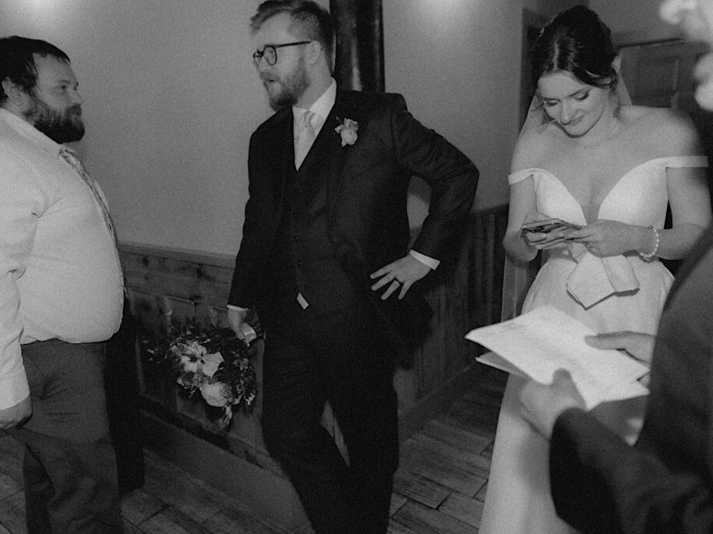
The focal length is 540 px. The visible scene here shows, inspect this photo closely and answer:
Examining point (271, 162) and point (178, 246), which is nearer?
point (271, 162)

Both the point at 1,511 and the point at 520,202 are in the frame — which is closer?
the point at 520,202

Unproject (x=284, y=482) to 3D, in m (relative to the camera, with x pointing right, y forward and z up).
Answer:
(-0.30, 2.22, -0.89)

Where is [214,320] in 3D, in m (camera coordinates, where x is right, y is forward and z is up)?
(-0.63, 2.36, -0.24)

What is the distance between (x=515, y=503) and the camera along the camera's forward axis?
155 cm

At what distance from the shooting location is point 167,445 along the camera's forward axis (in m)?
2.73

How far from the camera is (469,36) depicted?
3.36 meters

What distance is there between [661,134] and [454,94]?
179 cm

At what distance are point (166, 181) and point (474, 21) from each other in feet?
7.06

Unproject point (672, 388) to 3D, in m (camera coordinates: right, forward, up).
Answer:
(0.38, 0.64, -0.14)

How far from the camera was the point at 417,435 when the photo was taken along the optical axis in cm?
287

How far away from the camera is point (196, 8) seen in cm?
238

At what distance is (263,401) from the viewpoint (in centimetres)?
191

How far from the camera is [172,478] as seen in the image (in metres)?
2.60

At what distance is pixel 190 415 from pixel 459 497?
4.31 ft

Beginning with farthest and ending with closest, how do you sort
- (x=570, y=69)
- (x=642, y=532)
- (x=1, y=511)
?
(x=1, y=511)
(x=570, y=69)
(x=642, y=532)

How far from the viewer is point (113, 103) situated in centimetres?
283

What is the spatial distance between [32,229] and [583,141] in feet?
5.52

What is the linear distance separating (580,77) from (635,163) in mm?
314

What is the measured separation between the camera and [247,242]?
76.0 inches

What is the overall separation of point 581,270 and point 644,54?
15.3ft

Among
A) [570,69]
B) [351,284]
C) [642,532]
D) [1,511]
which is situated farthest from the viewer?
[1,511]

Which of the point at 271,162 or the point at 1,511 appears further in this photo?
the point at 1,511
